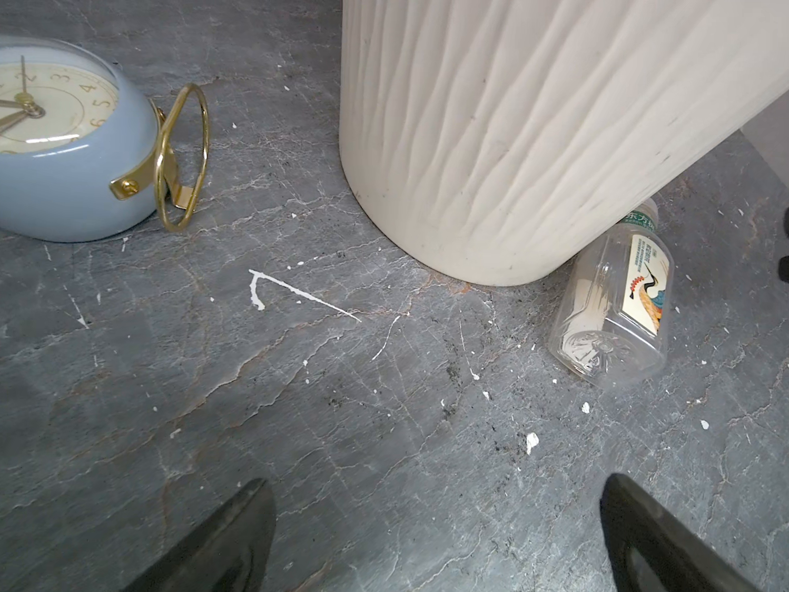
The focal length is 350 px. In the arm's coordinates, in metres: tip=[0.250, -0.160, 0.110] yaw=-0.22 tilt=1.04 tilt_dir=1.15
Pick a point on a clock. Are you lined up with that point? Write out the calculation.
Clock: at (56, 159)
Spot straight below the gripper: (374, 516)
Offset right in the picture: about -0.154 m
Offset up in the picture: about 0.121 m
Picture right, in the arm's axes = (cos(yaw), sin(yaw)) = (cos(-0.22), sin(-0.22)) = (0.976, -0.218)
Picture up, in the arm's axes = (-sin(yaw), cos(yaw)) = (0.218, 0.976)
Move = offset right * picture right + offset up * picture up = -0.154 * (0.976, -0.218) + 0.121 * (0.218, 0.976) = (-0.124, 0.152) m
Target = tip + move = (0.250, -0.160) + (-0.124, 0.152) = (0.126, -0.008) m
Distance to move = sqrt((-0.124)^2 + 0.152^2) = 0.196 m
Lined up (within 0.02 m)? 0.196 >= 0.02, so no
